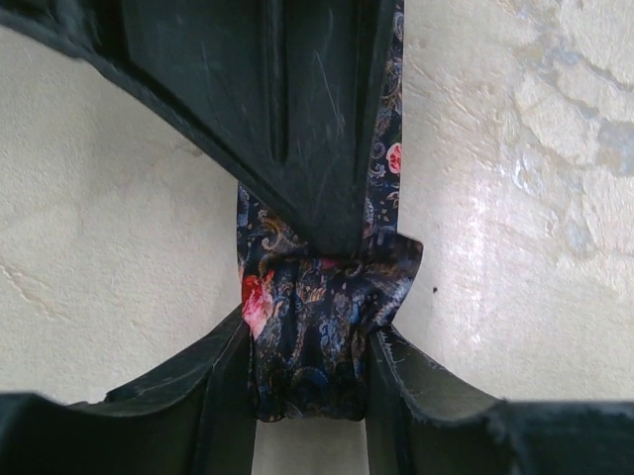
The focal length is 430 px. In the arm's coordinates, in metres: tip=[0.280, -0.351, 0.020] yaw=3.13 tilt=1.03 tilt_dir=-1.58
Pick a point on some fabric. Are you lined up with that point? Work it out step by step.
Fabric: at (319, 301)
Going straight down, the gripper lands at: (313, 309)
Error right in the picture ≈ 0.002 m
Error up in the picture ≈ 0.002 m
Picture right, in the arm's axes = (cos(yaw), sin(yaw)) = (cos(3.13), sin(3.13)) = (-1.000, 0.012)
Picture up, in the arm's axes = (-sin(yaw), cos(yaw)) = (-0.012, -1.000)
Move = error right × picture right + error up × picture up = 0.002 × (-1.000, 0.012) + 0.002 × (-0.012, -1.000) = (-0.002, -0.002) m
New position = tip + move = (0.280, -0.351) + (-0.002, -0.002) = (0.278, -0.353) m
Length of the move = √((-0.002)² + (-0.002)²) = 0.003 m
Lined up (within 0.02 m)? 0.003 < 0.02, so yes
